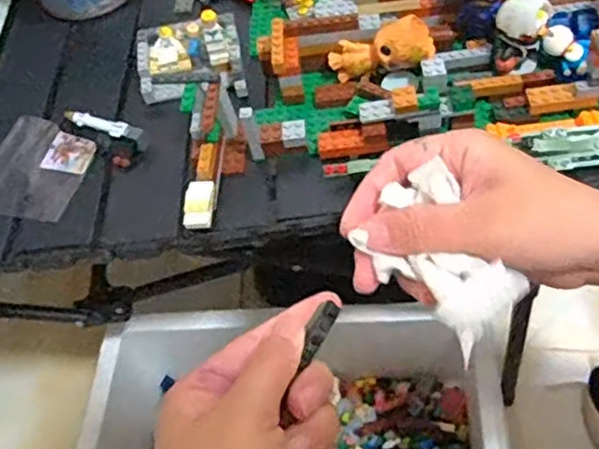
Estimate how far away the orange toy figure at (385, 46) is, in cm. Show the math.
Edges: (329, 68), (430, 30)
Actual size ≈ 8.0 cm
Size in the image = √((430 − 329)² + (68 − 30)²) = 108 px
Focal length ≈ 660 px
Depth = focal length × actual size / size in the image = 660 × 8.0 / 108 = 48.9 cm
